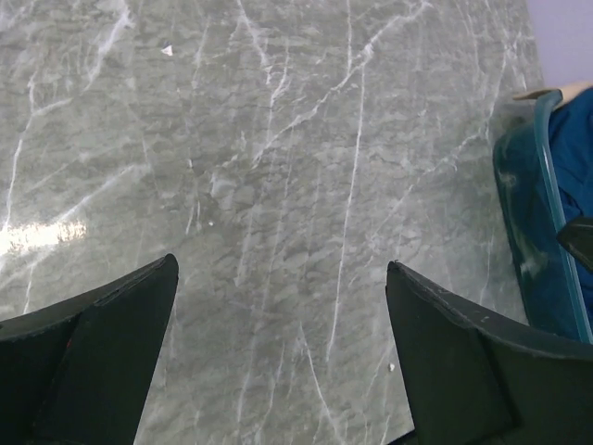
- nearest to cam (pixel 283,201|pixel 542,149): pixel 283,201
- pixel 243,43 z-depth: 36 centimetres
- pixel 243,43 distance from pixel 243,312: 26 centimetres
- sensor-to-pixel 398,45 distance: 45 centimetres
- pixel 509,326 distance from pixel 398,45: 45 centimetres
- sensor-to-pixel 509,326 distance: 9 centimetres
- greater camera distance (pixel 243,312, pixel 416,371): pixel 243,312
